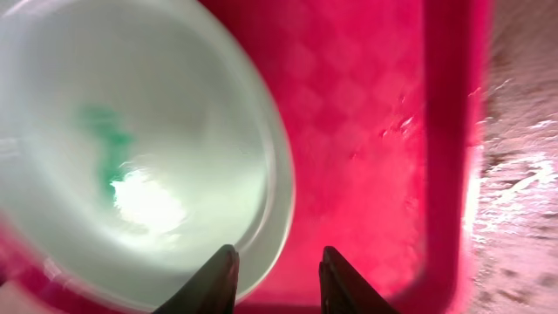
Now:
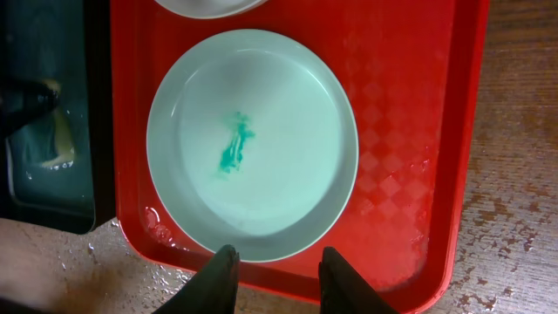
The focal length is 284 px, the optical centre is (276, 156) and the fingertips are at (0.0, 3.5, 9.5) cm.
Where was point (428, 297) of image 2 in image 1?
[440, 308]
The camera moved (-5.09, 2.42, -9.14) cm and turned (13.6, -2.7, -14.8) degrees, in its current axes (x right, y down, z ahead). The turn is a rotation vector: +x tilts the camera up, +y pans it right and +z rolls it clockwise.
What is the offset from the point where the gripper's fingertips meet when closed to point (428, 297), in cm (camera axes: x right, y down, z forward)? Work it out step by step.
Match in image 1: (440, 308)
Lens distortion: small
With the camera's turn undone = (440, 308) rotated by (-13.6, 2.7, 14.8) degrees = (429, 468)
Parallax in y = 468 − 297 = 171 px
Pixels from centre = 468 − 156 = 312 px
Depth = (focal length × move down − pixels from centre × move ahead) / parallax = (284 × 2.42 − 312 × (-9.14)) / 171 = (687.28 − (-2851.68)) / 171 = 3538.96 / 171 = 20.7 cm
Right of the camera ≈ 11.2 cm
Down from the camera ≈ 10.5 cm
Offset = (right, down, depth) − fingertips = (11.2, 10.5, 20.7) − (0.0, 3.5, 9.5) = (11.2, 7.0, 11.2) cm
If I closed now, would that point be between the fingertips? no
